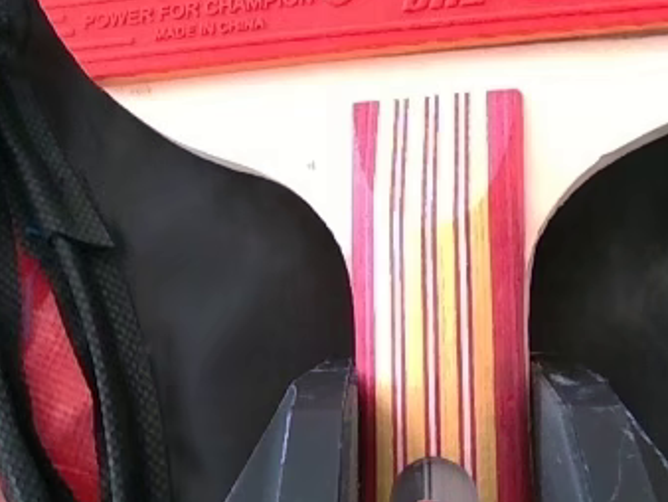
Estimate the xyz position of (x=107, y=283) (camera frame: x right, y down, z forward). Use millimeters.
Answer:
(-39, 6, 135)

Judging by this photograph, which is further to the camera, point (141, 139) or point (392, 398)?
point (141, 139)

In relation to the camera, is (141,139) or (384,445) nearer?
(384,445)

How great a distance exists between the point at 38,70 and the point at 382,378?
9.1 cm

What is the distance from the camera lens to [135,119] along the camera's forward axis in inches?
5.64

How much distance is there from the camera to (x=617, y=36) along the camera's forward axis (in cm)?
11.2

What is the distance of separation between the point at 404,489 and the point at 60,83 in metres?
0.099

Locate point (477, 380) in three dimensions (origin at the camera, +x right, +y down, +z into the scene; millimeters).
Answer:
(19, 18, 103)

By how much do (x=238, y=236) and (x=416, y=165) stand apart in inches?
1.50

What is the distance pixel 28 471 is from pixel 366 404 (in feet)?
0.203

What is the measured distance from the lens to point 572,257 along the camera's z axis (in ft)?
0.398

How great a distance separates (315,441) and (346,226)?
0.110 feet

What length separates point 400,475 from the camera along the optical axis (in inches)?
3.98

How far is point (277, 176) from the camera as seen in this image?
0.383 feet

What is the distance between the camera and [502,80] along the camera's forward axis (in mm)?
113

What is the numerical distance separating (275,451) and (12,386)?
0.211 ft

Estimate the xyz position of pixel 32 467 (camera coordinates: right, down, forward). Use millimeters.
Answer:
(-50, 36, 128)

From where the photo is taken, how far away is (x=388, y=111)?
115 mm

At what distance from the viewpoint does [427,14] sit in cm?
11.7

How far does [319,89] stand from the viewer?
120mm

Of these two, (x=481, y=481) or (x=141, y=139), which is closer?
(x=481, y=481)
